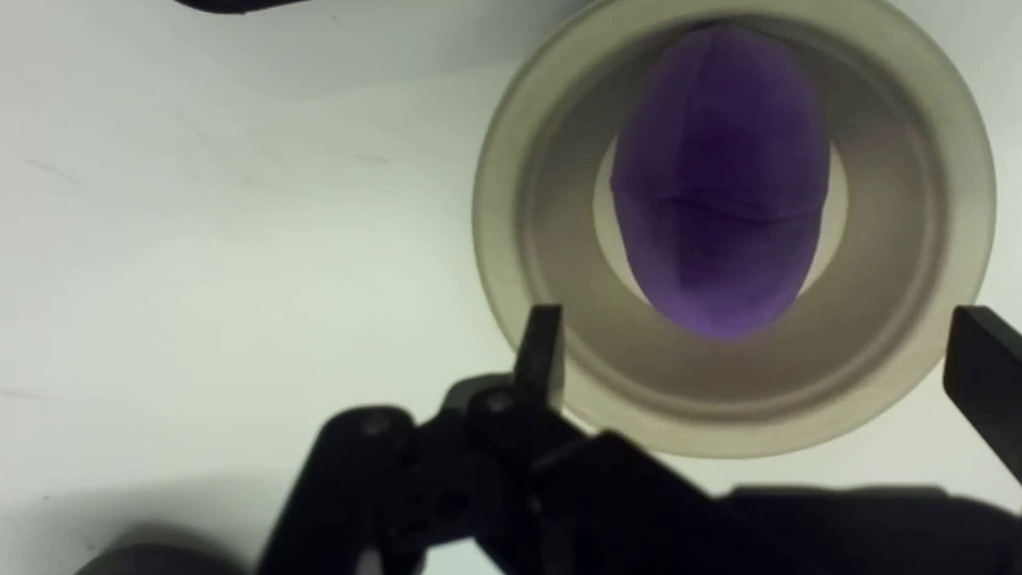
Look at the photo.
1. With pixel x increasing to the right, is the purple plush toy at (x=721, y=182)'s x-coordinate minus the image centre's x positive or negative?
Positive
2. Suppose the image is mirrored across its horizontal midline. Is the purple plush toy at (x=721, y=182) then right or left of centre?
Right
